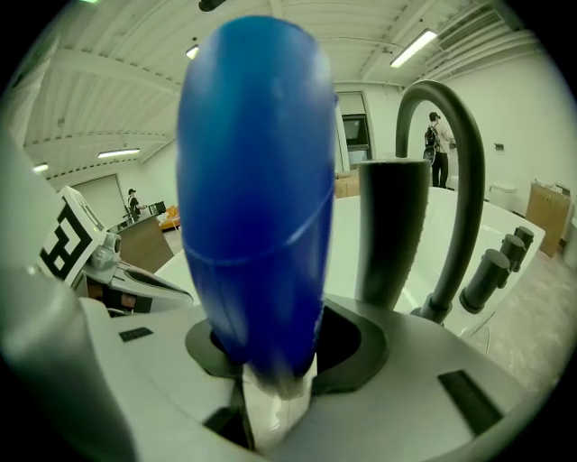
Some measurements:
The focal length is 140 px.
<question>Is the blue bottle at pixel x=256, y=198 or is the surface at x=340, y=243 the farther one from the camera?</question>
<answer>the surface at x=340, y=243</answer>
<question>Please compare the surface at x=224, y=242 and the surface at x=342, y=187 and say which is nearer to the camera.</question>
<answer>the surface at x=224, y=242</answer>
<question>From this vantage point, how far off is the surface at x=344, y=146? Round it.</question>
<answer>282 cm</answer>
<question>depth of the surface at x=266, y=307
Round it.</question>
<answer>6 cm</answer>
<question>What's the z-distance of the surface at x=343, y=123 from the camera? Round it.</question>
<answer>268 cm</answer>
<question>distance from camera to the surface at x=284, y=277? Round it.</question>
<answer>6 cm</answer>
